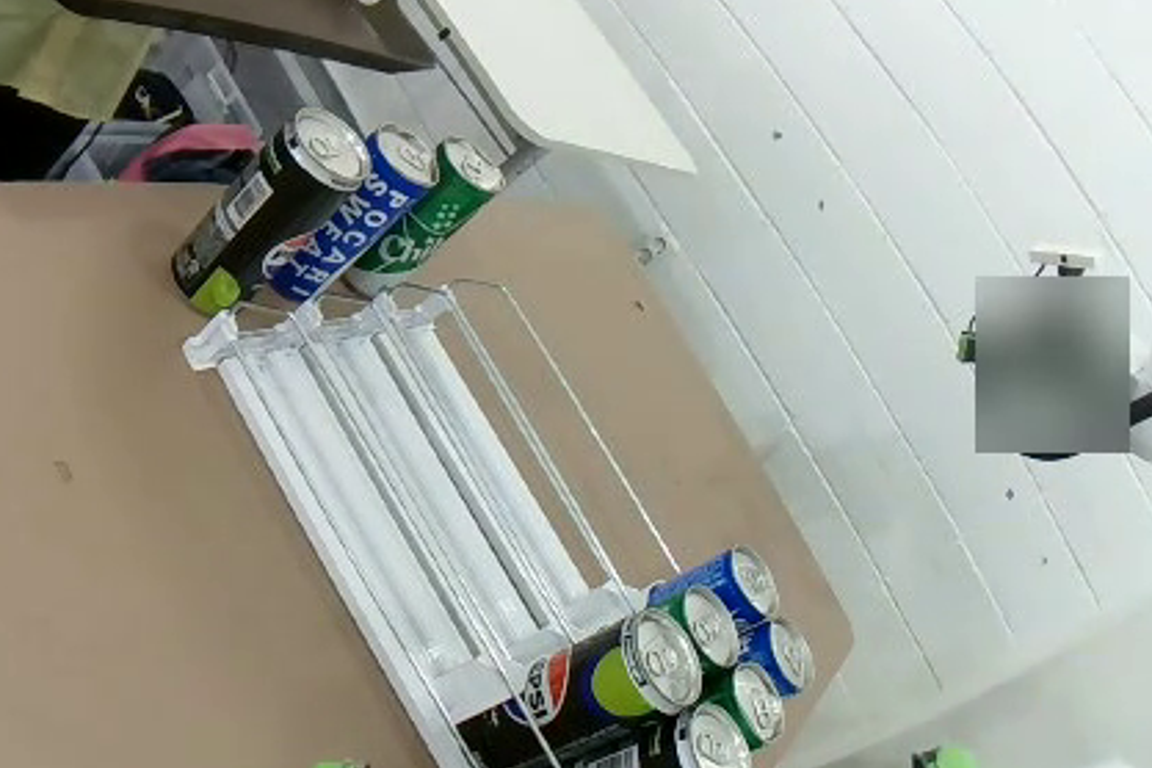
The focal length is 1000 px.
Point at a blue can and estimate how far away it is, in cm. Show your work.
Position in the image: (302, 269)
Edge pixels: (273, 290), (421, 141)
Span in the image = √((421 - 273)² + (290 - 141)²) = 210 px
Real span ≈ 13.2 cm
Distance from the camera = focal length × real span / span in the image = 1000 × 13.2 / 210 = 62.9 cm
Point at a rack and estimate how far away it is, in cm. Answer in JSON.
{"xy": [448, 559], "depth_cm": 63.6}
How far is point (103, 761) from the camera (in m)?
0.412
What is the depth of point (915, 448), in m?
1.874
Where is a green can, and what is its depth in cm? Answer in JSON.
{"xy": [473, 178], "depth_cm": 64.8}
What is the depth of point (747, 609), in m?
0.609
